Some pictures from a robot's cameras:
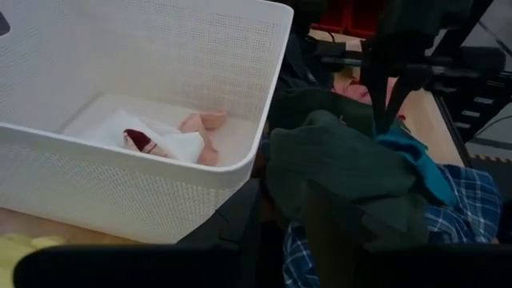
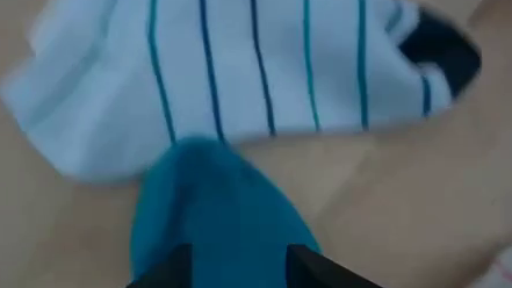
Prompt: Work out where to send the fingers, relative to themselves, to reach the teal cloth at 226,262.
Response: 0.002 metres to the left, 0.020 metres down and 0.033 metres forward

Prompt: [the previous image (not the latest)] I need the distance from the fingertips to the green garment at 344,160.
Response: Approximately 0.132 metres

